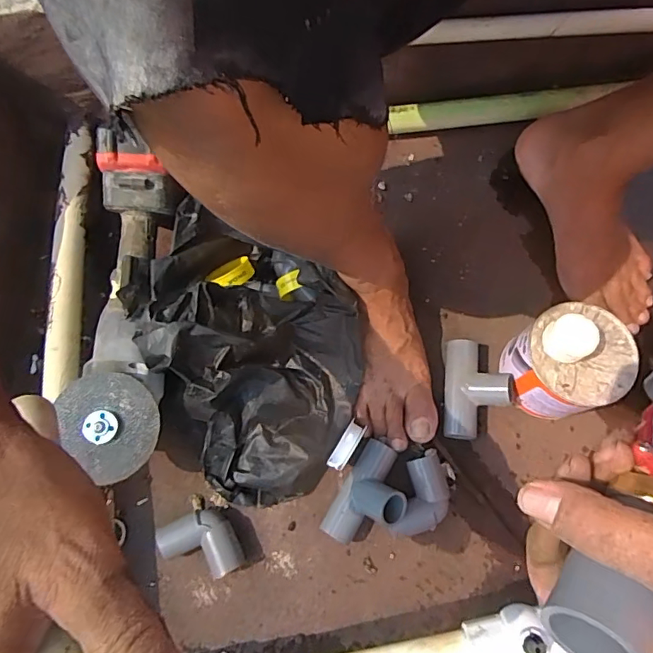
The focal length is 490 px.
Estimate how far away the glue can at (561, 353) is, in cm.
48.9
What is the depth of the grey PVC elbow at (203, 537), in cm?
48.6
